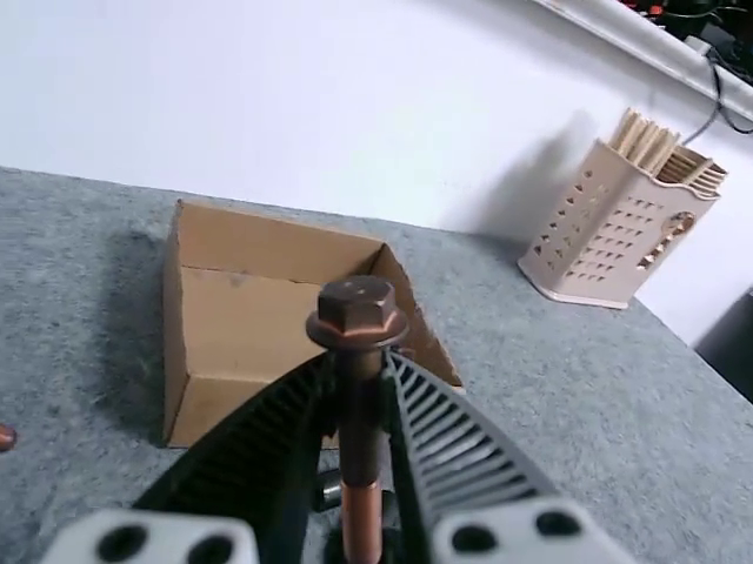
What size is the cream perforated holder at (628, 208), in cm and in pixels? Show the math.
True span: about 18.6 cm
Edges: (572, 301), (673, 144)
Span in pixels = sqrt((673 - 572)^2 + (301 - 144)^2) = 187 px
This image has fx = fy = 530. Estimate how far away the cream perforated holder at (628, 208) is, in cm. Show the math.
Depth = focal length * true span / span in pixels = 530 * 18.6 / 187 = 52.7 cm
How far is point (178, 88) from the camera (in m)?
0.394
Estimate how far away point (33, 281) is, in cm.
30.5
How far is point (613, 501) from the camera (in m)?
0.354
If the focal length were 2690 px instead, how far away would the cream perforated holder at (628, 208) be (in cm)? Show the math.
Depth = focal length * true span / span in pixels = 2690 * 18.6 / 187 = 267.6 cm
